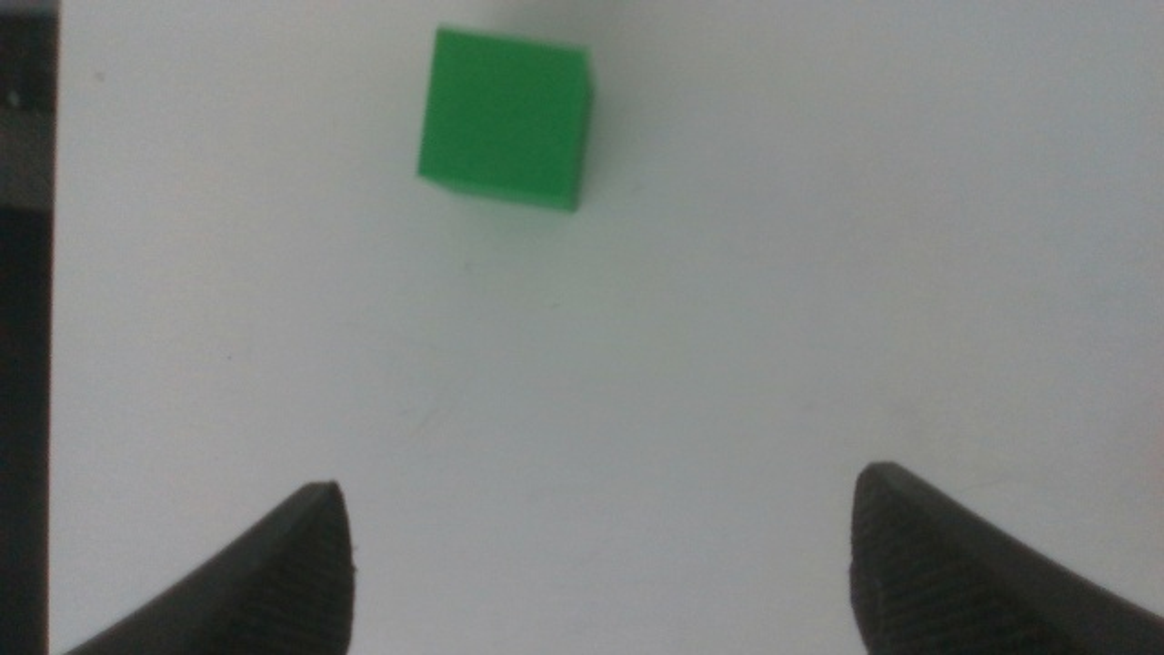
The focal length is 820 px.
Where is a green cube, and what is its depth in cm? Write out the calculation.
Position in the image: (506, 115)
Endpoints: (494, 196), (519, 38)
Size in the image = sqrt((519 - 494)**2 + (196 - 38)**2) = 160 px
Physical size ~ 5.1 cm
Depth = focal length * physical size / size in the image = 820 * 5.1 / 160 = 26.1 cm
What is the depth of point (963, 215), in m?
0.302
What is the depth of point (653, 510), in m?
0.316
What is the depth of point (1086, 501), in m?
0.301
